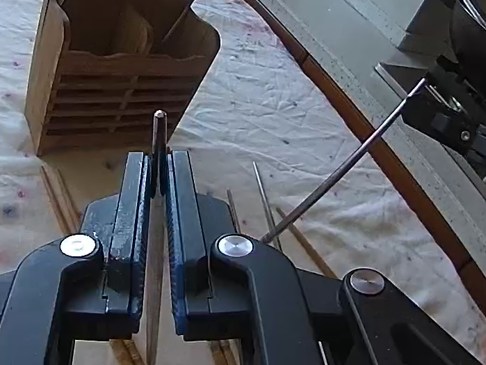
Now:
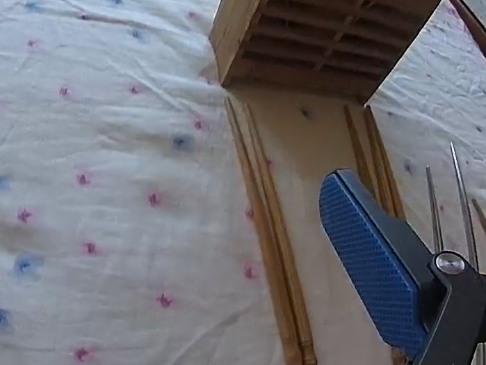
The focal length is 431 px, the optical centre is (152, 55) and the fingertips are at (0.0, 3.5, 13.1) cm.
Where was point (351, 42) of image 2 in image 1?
[136, 107]
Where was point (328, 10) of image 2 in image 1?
[109, 90]
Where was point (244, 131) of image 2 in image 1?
[57, 192]
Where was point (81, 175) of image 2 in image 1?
out of view
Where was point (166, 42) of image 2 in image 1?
out of view
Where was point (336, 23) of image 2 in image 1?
[118, 97]
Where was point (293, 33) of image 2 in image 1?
[84, 111]
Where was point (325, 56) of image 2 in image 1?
[116, 121]
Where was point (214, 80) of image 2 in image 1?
[30, 152]
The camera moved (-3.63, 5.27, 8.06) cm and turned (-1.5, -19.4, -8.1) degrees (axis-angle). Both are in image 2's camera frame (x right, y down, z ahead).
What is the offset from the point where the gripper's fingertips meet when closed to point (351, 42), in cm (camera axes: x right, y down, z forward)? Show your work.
Same point in image 1: (136, 107)
Lens distortion: too large to triangulate
Depth by eye ≈ 29.0 cm
Right of the camera ≈ 14.5 cm
Down from the camera ≈ -1.0 cm
From the fingertips = (right, down, depth) − fingertips = (14.5, -1.0, 29.0) − (0.0, 3.5, 13.1) = (14.5, -4.5, 15.9) cm
If I closed now, would that point be between the fingertips? no
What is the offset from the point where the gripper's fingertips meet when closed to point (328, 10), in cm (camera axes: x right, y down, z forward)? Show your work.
Same point in image 1: (109, 90)
Lens distortion: too large to triangulate
Depth by eye ≈ 26.8 cm
Right of the camera ≈ 11.7 cm
Down from the camera ≈ -3.0 cm
From the fingertips = (right, down, depth) − fingertips = (11.7, -3.0, 26.8) − (0.0, 3.5, 13.1) = (11.7, -6.5, 13.7) cm
If I closed now, would that point be between the fingertips? no
